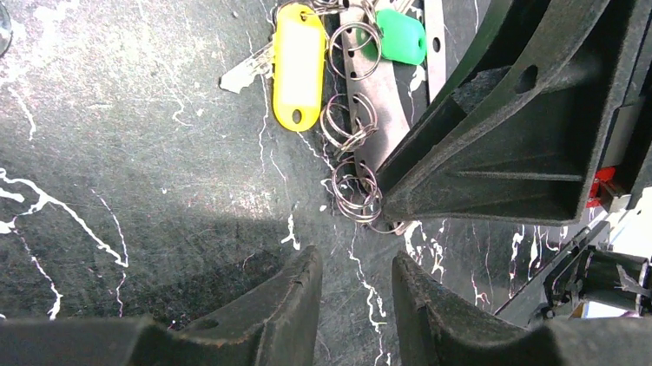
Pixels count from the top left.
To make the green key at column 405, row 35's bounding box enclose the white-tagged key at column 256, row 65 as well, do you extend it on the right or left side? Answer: Left.
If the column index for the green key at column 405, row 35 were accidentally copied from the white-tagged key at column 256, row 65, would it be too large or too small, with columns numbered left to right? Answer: Too small.
